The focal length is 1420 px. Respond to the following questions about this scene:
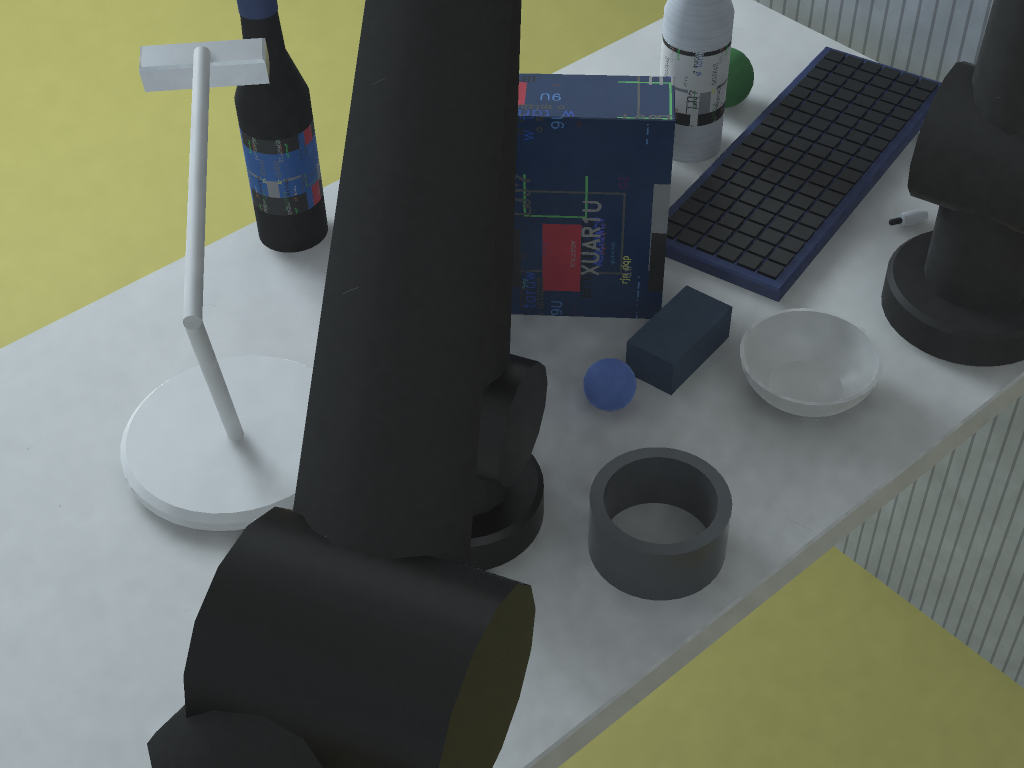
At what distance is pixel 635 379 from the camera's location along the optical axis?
1.06 meters

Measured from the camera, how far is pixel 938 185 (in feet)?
3.37

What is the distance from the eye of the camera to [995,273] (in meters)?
1.06

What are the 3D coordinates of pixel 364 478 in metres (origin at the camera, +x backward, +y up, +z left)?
(-0.482, -0.032, 0.050)

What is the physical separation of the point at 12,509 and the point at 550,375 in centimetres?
40.7

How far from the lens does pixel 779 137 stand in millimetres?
1291

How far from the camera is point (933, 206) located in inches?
48.92

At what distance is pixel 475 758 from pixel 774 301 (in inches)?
29.32

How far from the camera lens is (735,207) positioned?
1219mm

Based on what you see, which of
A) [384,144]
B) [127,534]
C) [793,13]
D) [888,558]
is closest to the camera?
[384,144]

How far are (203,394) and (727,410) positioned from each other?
39.4 cm

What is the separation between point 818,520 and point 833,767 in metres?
0.80

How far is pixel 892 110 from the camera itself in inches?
52.09

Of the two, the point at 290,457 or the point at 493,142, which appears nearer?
the point at 493,142

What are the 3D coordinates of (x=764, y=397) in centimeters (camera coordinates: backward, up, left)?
(-104.5, -1.0, -18.6)

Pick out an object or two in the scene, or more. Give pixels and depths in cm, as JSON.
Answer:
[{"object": "bowl", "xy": [810, 361], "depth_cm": 110.0}, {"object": "box", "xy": [592, 194], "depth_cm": 106.1}]

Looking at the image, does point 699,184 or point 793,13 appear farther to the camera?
point 793,13

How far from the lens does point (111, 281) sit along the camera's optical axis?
234.0 cm
